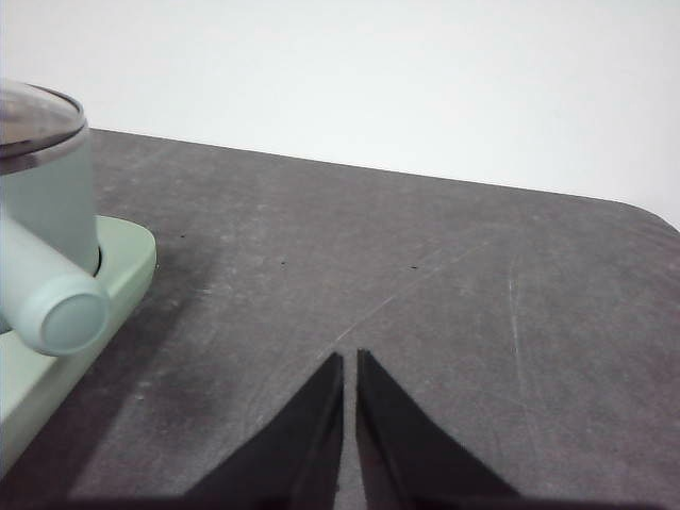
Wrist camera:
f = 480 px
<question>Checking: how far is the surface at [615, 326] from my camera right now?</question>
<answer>~42.1 cm</answer>
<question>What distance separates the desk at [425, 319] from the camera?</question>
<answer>~39.3 cm</answer>
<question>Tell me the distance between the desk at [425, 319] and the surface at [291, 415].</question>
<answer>~31.6 cm</answer>
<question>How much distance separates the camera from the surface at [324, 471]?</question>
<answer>~8.8 cm</answer>
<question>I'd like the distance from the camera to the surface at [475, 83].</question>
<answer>~65.8 cm</answer>
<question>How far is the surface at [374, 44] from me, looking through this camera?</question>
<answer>~64.7 cm</answer>
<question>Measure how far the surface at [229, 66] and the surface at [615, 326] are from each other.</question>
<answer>~57.4 cm</answer>
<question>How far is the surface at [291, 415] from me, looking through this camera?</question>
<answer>~8.8 cm</answer>
